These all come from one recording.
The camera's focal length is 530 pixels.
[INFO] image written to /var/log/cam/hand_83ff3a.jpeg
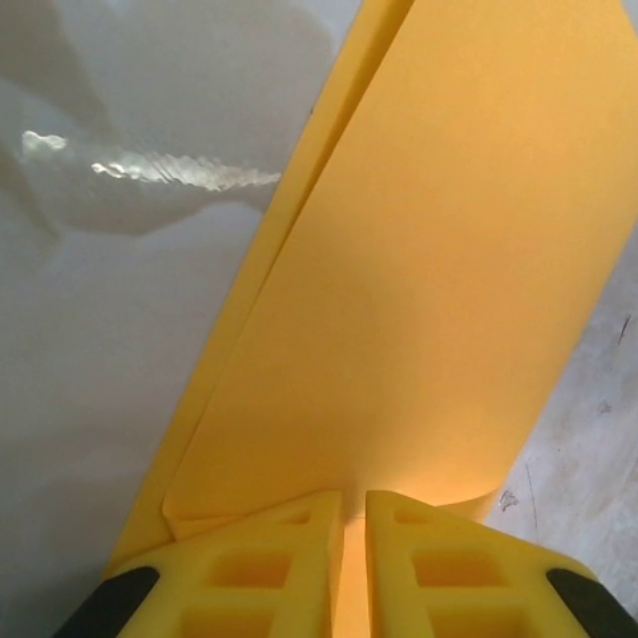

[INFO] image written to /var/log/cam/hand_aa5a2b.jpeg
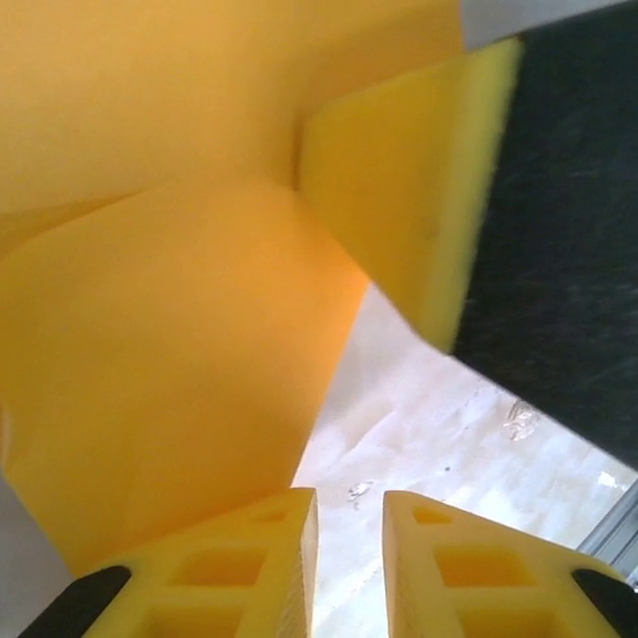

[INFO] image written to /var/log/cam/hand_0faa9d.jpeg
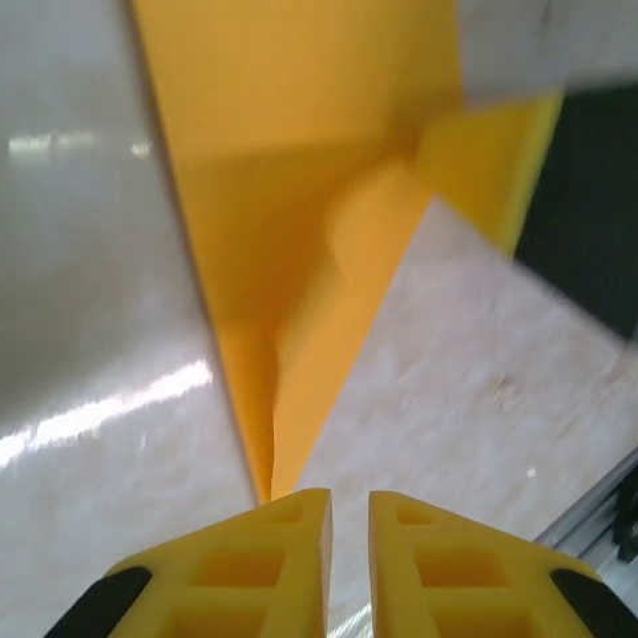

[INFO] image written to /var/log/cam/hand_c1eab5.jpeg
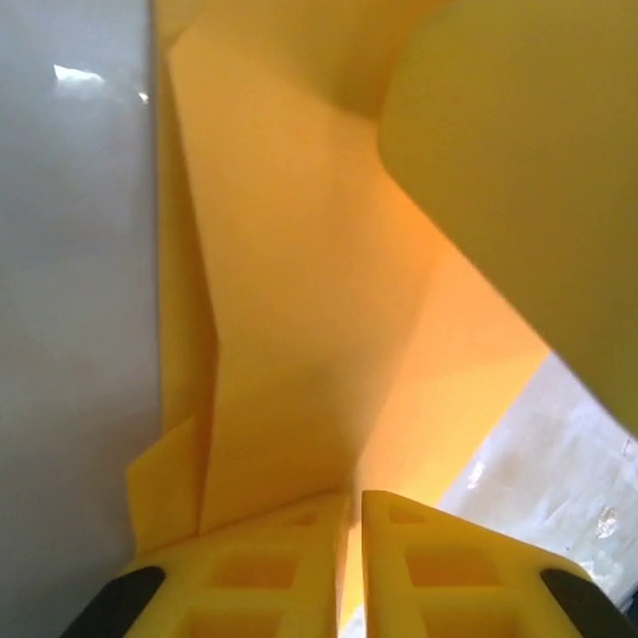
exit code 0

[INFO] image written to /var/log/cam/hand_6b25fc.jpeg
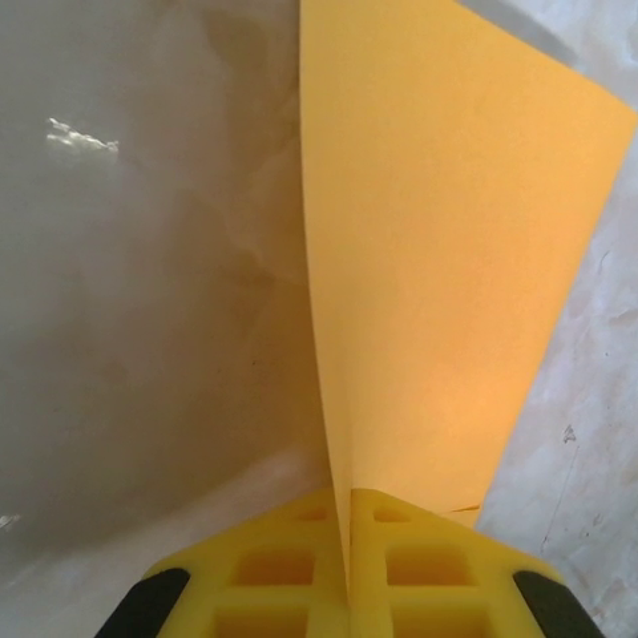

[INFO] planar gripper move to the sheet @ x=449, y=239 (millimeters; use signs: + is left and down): [-21, -38]
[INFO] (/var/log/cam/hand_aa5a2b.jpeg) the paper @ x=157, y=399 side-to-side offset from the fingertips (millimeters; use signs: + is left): 31
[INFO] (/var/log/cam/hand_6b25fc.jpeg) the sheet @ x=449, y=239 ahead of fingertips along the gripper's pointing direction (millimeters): 42
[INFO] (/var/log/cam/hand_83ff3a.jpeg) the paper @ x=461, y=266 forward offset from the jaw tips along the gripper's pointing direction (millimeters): 19
